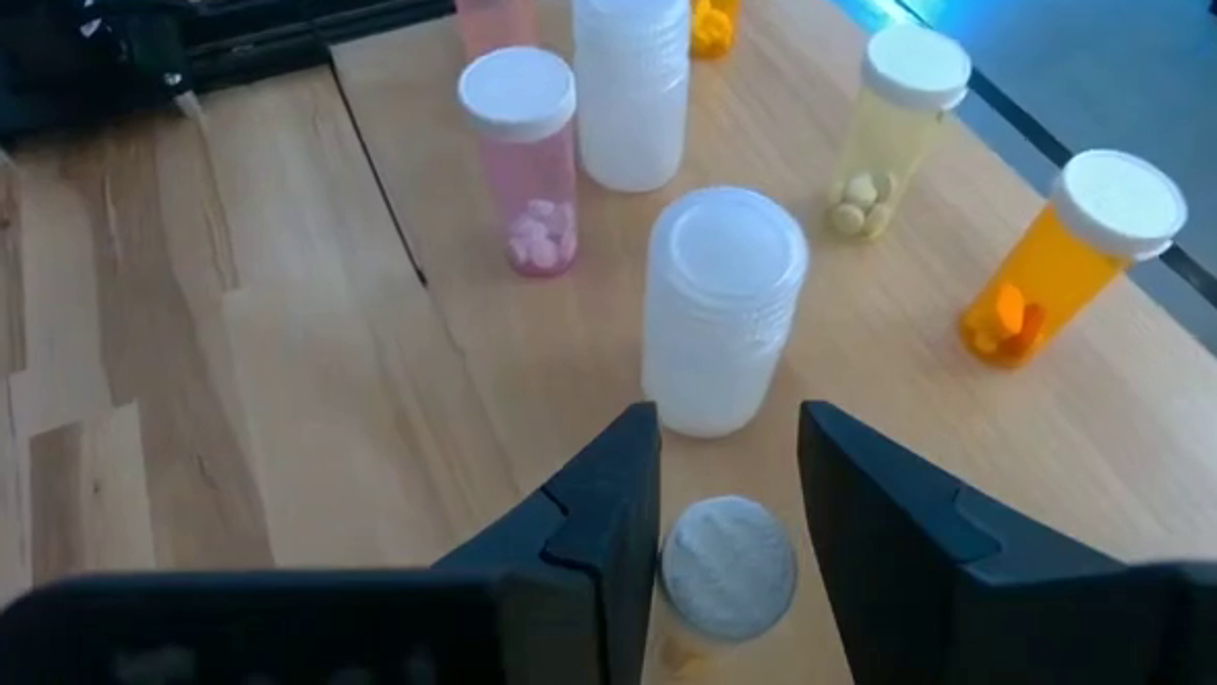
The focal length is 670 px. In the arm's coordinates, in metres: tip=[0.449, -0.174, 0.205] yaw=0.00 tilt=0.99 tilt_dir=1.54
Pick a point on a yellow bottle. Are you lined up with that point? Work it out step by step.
Yellow bottle: at (1110, 220)
Where the gripper would land if lowered straight down: (676, 654)
Error right in the picture ≈ 0.083 m
Error up in the picture ≈ 0.051 m
Picture right, in the arm's axes = (cos(yaw), sin(yaw)) = (cos(0.00), sin(0.00)) = (1.000, 0.000)
Picture up, in the arm's axes = (-sin(yaw), cos(yaw)) = (0.000, 1.000)
Move = error right × picture right + error up × picture up = 0.083 × (1.000, 0.000) + 0.051 × (0.000, 1.000) = (0.083, 0.051) m
Goal = tip + move = (0.449, -0.174) + (0.083, 0.051) = (0.532, -0.123) m
Distance to move = √(0.083² + 0.051²) = 0.097 m
Lined up (within 0.02 m)? 0.097 ≥ 0.02, so no
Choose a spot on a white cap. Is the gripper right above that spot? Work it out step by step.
White cap: at (518, 83)
Where the gripper would land if lowered straight down: (676, 654)
Error right in the picture ≈ -0.047 m
Error up in the picture ≈ 0.083 m
Picture right, in the arm's axes = (cos(yaw), sin(yaw)) = (cos(0.00), sin(0.00)) = (1.000, 0.000)
Picture up, in the arm's axes = (-sin(yaw), cos(yaw)) = (0.000, 1.000)
Move = error right × picture right + error up × picture up = -0.047 × (1.000, 0.000) + 0.083 × (0.000, 1.000) = (-0.047, 0.083) m
Goal = tip + move = (0.449, -0.174) + (-0.047, 0.083) = (0.402, -0.091) m
Distance to move = √((-0.047)² + 0.083²) = 0.095 m
Lined up (within 0.02 m)? 0.095 ≥ 0.02, so no
